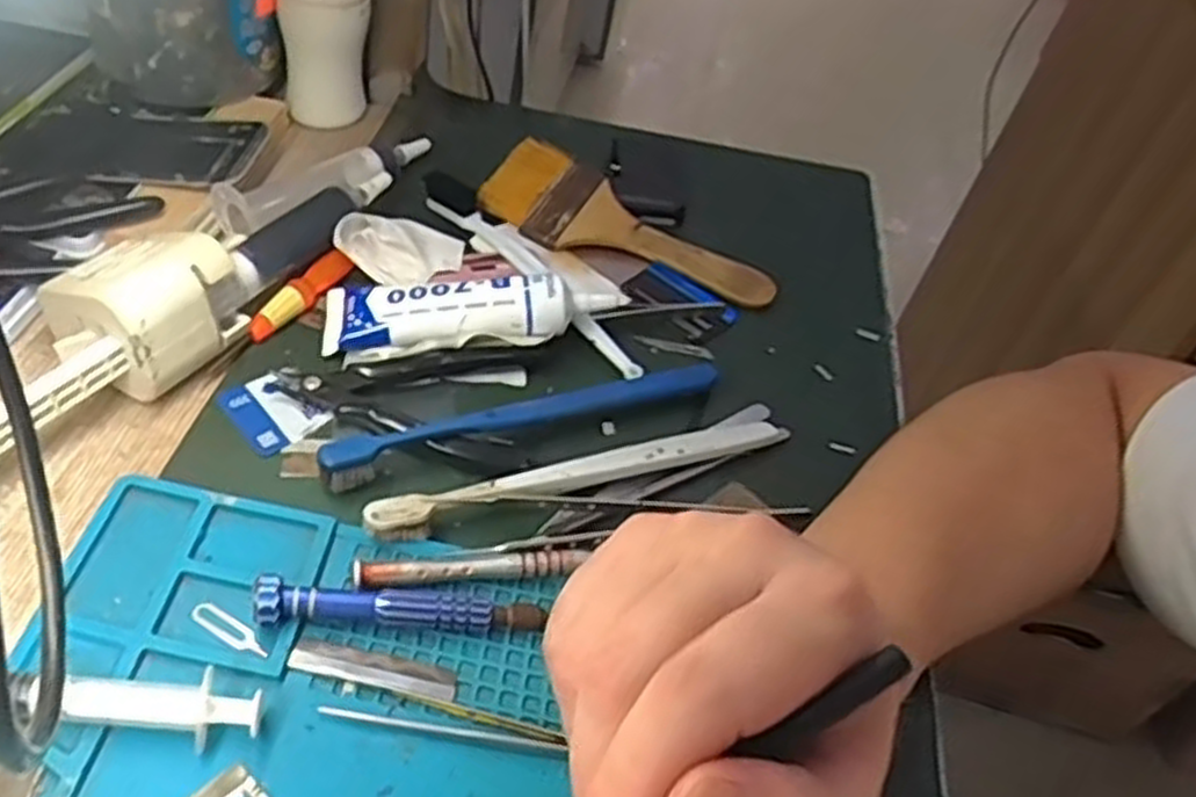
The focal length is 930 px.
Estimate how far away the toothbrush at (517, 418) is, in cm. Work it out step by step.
Edge pixels: (316, 461), (718, 373)
True span across the line of sight ≈ 17.7 cm
Apparent span = √((718 - 316)² + (461 - 373)²) = 412 px
Distance = focal length · true span / apparent span = 930 · 17.7 / 412 = 40.0 cm
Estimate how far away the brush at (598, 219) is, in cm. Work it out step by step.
Edge pixels: (505, 156), (767, 306)
True span across the line of sight ≈ 16.4 cm
Apparent span = √((767 - 505)² + (306 - 156)²) = 302 px
Distance = focal length · true span / apparent span = 930 · 16.4 / 302 = 50.5 cm
